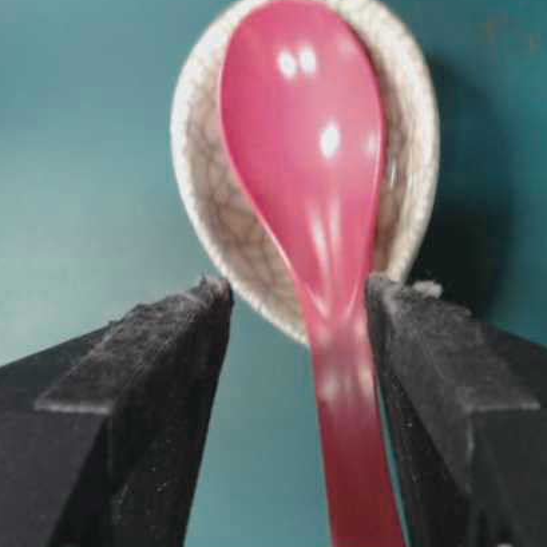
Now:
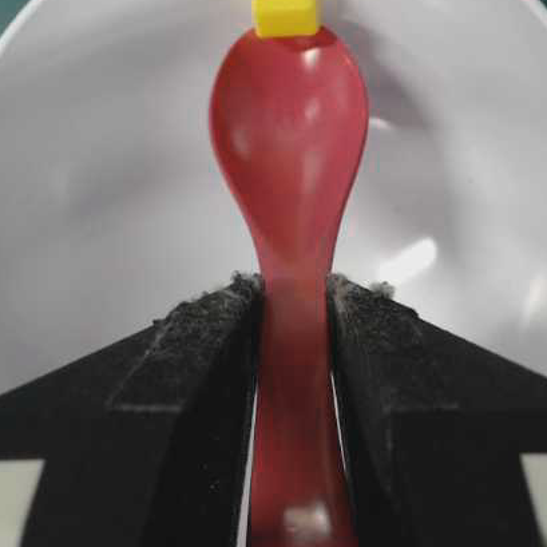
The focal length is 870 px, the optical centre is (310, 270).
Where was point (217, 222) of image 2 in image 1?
out of view
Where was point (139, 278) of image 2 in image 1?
out of view
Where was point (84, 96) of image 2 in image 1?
out of view
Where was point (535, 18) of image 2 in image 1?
out of view
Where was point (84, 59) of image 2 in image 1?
out of view
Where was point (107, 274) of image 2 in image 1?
out of view
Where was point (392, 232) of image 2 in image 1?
out of view
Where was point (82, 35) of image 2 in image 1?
out of view
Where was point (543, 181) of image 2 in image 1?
out of view
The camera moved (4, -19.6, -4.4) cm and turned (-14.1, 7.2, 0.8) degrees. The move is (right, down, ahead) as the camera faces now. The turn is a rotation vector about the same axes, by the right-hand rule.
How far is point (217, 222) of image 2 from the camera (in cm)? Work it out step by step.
In image 1: out of view, so can't triangulate
Depth: about 24.2 cm
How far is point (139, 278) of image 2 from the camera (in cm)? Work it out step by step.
In image 1: out of view, so can't triangulate
Depth: about 23.7 cm
